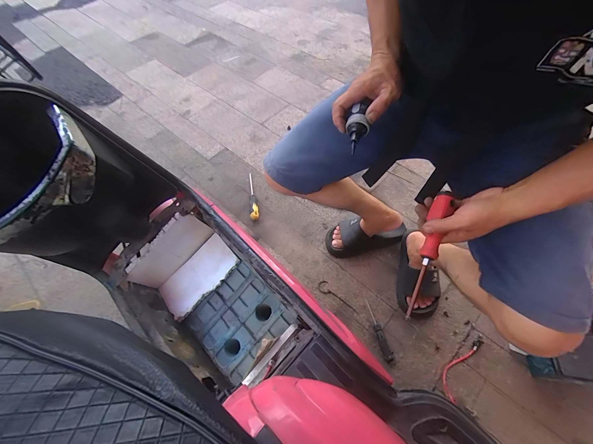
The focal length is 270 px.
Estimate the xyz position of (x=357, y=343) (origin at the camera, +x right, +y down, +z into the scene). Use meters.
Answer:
(0.103, 0.204, 0.452)

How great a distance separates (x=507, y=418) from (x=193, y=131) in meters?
1.395

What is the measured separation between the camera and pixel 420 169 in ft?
3.324

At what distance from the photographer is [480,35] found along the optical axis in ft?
1.231

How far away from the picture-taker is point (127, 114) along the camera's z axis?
124.8 centimetres

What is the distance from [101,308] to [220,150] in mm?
685

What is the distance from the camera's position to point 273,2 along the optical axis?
1.774 meters

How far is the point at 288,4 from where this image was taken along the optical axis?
1781 millimetres

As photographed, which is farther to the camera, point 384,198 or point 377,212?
point 384,198

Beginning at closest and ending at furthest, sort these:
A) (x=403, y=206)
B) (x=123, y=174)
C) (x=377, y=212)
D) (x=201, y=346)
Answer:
(x=123, y=174)
(x=201, y=346)
(x=377, y=212)
(x=403, y=206)

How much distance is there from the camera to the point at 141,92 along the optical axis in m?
1.321

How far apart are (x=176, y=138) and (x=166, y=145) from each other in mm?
53

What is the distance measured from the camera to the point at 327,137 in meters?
0.556

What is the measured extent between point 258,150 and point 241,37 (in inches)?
36.16

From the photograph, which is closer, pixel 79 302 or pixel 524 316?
pixel 524 316

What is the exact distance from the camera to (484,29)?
14.60 inches

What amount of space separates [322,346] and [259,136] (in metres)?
0.940

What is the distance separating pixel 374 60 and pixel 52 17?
227.6 centimetres

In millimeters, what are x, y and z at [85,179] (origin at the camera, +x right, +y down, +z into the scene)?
(-303, -61, 385)

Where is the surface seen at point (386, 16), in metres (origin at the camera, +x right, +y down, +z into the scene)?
(0.130, -0.297, 0.386)

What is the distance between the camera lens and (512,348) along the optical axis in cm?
70.5

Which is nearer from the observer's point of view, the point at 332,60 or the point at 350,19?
the point at 332,60

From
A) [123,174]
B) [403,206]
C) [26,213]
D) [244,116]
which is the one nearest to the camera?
[26,213]
